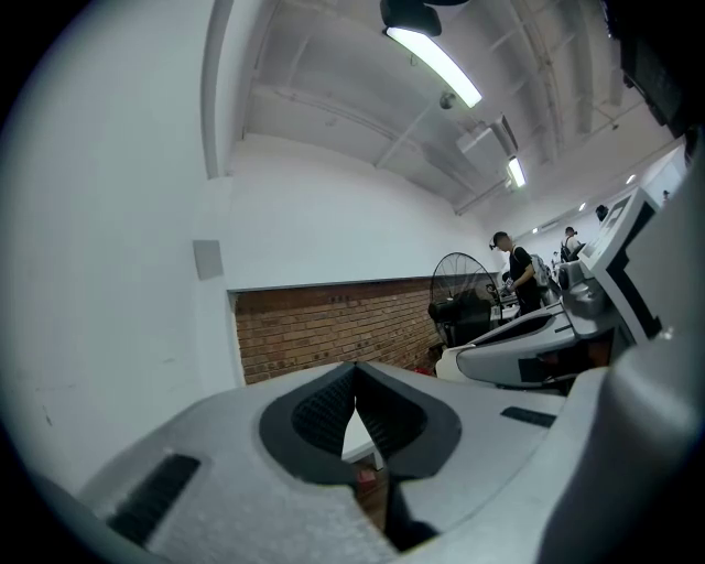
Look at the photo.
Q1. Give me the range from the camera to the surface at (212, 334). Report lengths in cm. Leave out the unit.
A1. 71.7

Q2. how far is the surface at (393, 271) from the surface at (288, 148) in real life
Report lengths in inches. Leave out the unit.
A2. 68.8

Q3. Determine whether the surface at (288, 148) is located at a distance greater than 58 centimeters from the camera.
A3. Yes.

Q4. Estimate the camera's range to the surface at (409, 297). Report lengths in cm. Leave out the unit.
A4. 180.4

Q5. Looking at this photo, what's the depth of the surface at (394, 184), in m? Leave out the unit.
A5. 2.204

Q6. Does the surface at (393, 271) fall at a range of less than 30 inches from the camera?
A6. No.

